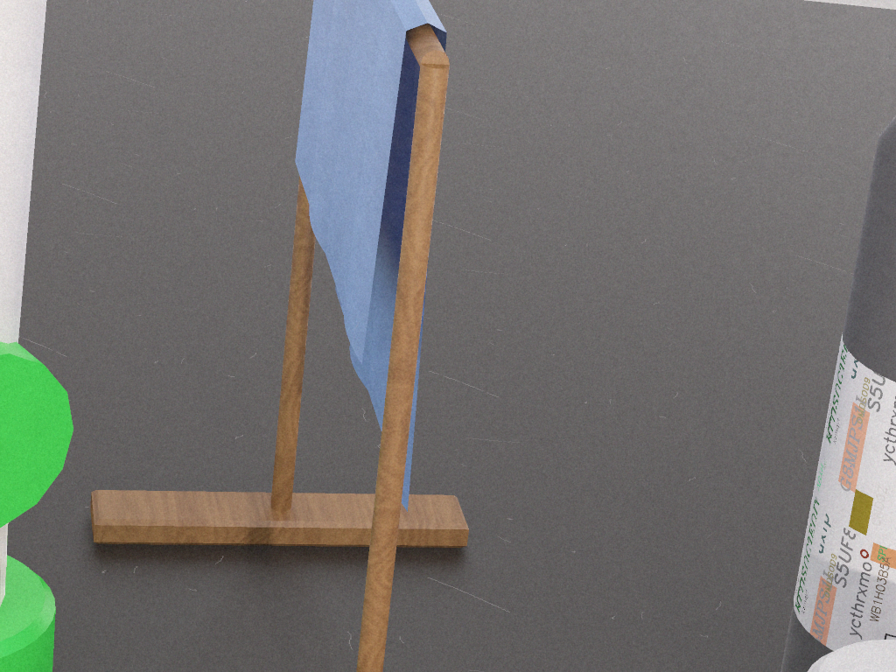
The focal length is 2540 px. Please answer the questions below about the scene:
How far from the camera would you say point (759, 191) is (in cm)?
156.3

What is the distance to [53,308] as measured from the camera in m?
1.286

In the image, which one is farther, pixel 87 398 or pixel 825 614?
pixel 87 398

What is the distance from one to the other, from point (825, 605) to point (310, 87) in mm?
279

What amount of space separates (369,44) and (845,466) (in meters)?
0.247

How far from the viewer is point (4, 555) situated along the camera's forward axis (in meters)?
0.940

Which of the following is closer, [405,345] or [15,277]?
[405,345]

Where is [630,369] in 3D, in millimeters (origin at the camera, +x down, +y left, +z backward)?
(17, -93, -1292)

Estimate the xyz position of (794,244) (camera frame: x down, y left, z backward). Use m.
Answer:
(-0.053, -0.203, -1.484)

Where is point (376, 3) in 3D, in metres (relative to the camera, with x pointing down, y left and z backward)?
(-0.111, 0.024, -0.843)

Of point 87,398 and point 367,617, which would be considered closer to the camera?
point 367,617

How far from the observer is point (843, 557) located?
955 mm

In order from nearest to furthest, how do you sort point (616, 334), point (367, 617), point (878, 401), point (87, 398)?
1. point (367, 617)
2. point (878, 401)
3. point (87, 398)
4. point (616, 334)

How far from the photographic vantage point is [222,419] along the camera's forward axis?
46.81 inches

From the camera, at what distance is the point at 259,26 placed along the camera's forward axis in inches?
69.63

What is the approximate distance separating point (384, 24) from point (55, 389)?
0.182m

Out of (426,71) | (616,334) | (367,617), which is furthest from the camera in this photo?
(616,334)

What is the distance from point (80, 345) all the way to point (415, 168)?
497 millimetres

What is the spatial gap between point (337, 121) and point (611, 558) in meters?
0.285

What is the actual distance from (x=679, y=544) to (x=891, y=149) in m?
0.271

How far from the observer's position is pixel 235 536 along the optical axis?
3.525ft

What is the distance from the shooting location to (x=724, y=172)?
1.588 meters

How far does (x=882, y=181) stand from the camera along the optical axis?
91.3 centimetres
